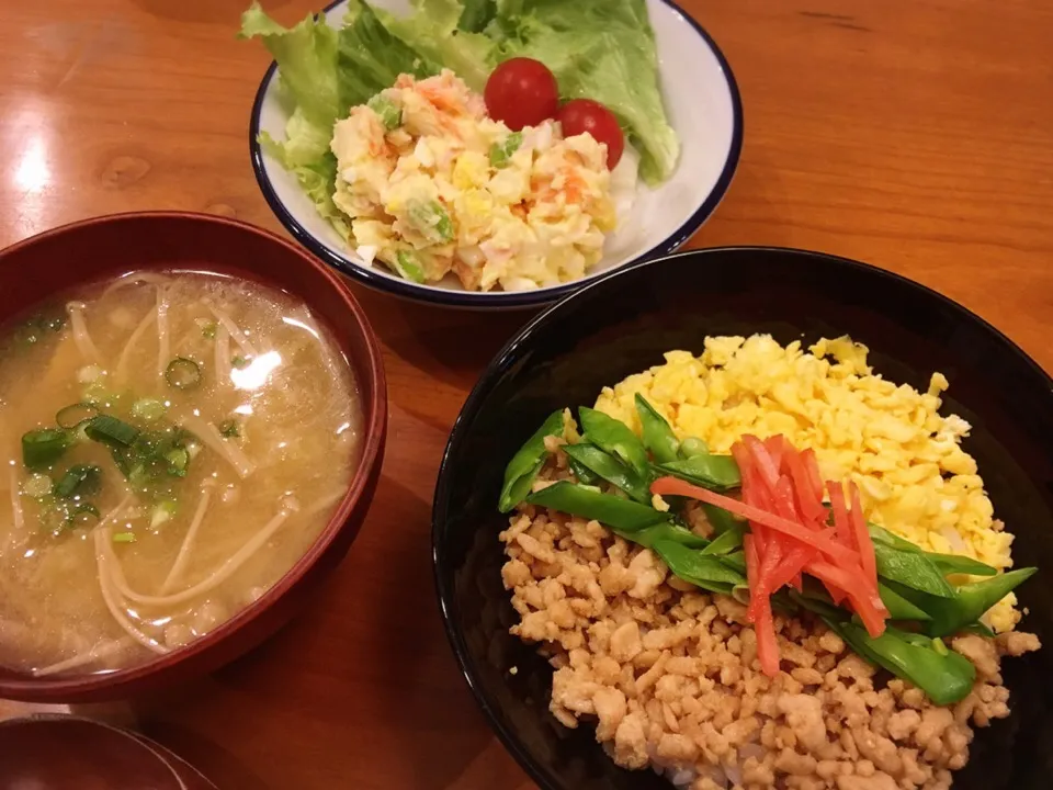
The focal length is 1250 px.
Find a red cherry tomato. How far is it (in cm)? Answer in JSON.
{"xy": [521, 93], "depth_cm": 40.2}
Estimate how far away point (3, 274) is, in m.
0.304
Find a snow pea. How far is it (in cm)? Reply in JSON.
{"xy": [913, 659], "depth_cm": 29.0}
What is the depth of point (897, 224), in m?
0.402
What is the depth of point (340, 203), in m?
0.379
